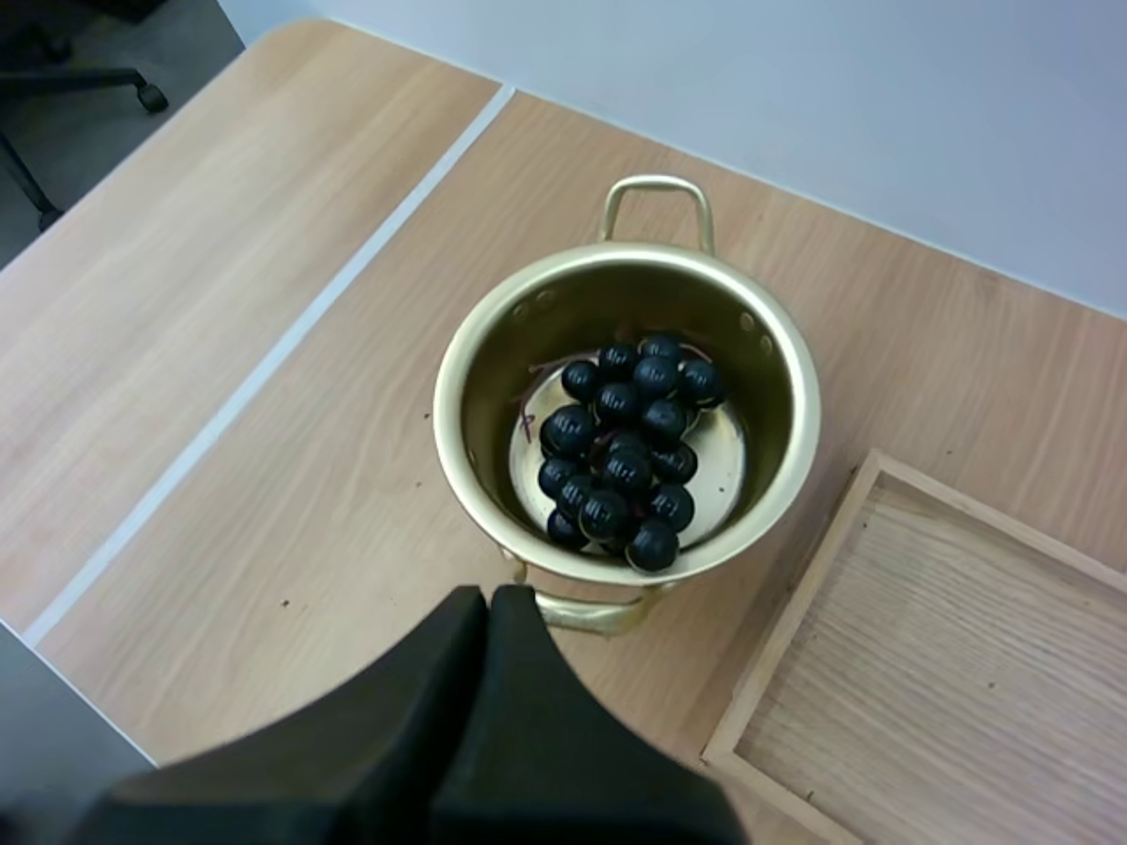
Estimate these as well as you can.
To reach the pot at [557, 308], does the wooden tray at [934, 690] need to go left or right, judging by the image?
Left.
I need to know whether the pot at [557, 308] is narrow enough for fingers that open to 10 inches. Is it? Return a boolean.
True
in the photo, does the pot at [557, 308] have to go down or up to get to the wooden tray at [934, 690]?
Down.
